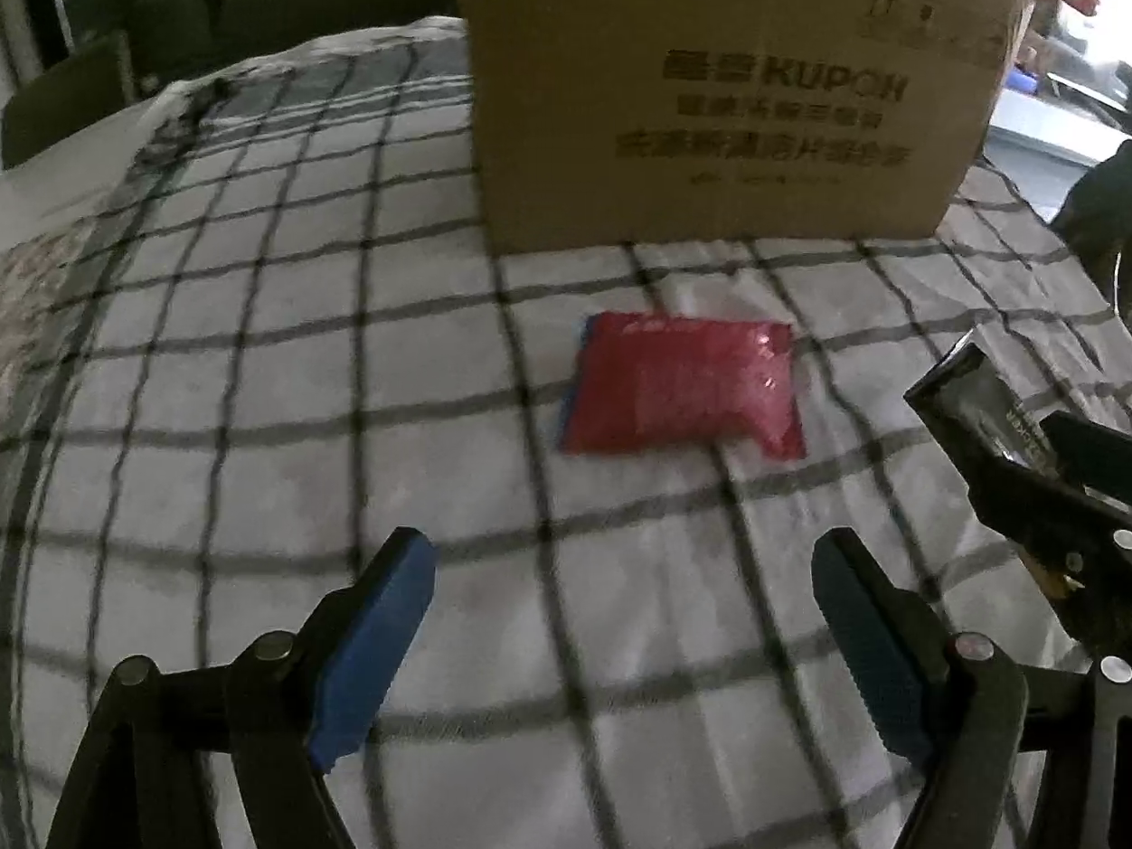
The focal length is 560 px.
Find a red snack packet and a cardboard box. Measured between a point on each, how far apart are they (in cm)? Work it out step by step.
Red snack packet: pixel (656, 381), depth: about 17.6 cm
Cardboard box: pixel (692, 67), depth: about 17.2 cm
Gap in the image plane: about 11.1 cm
Depth gap = 17.6 - 17.2 = 0.4 cm
Distance = sqrt(gap in the image plane^2 + depth gap^2) = sqrt(11.1^2 + 0.4^2) = 11.1 cm
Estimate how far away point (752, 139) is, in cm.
20.2
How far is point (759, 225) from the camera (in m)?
0.242
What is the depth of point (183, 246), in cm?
24.2
